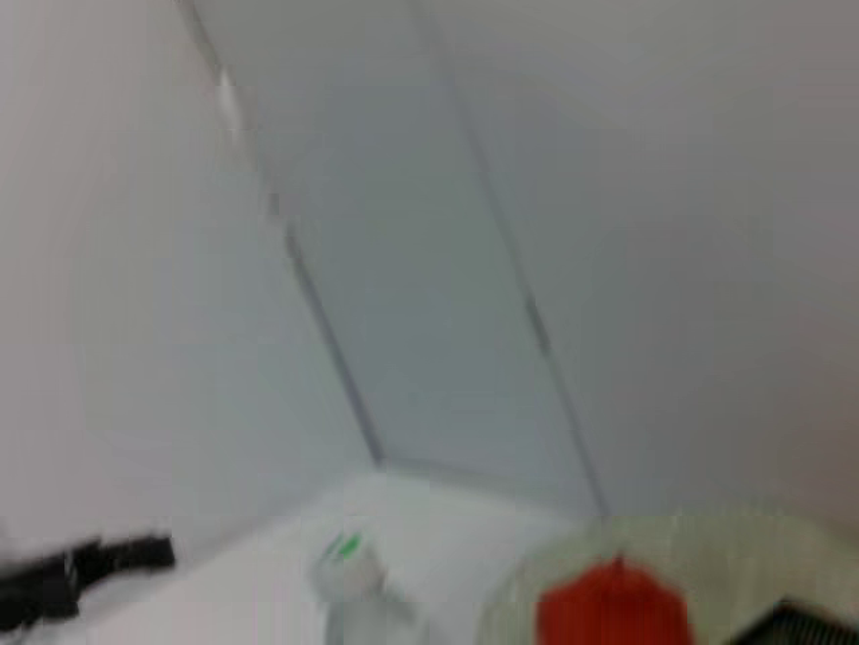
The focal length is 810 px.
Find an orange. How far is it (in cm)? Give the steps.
Position in the image: (615, 613)
Edge pixels: (540, 600), (682, 600)
Span in the image = 682 - 540 = 142 px
True span ~ 8.2 cm
Distance from the camera = focal length * true span / span in the image = 810 * 8.2 / 142 = 46.8 cm
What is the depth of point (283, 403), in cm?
96.4
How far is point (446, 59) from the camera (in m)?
0.604
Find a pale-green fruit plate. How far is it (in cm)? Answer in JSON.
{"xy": [730, 535], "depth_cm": 52.3}
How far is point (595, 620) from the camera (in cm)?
46.1
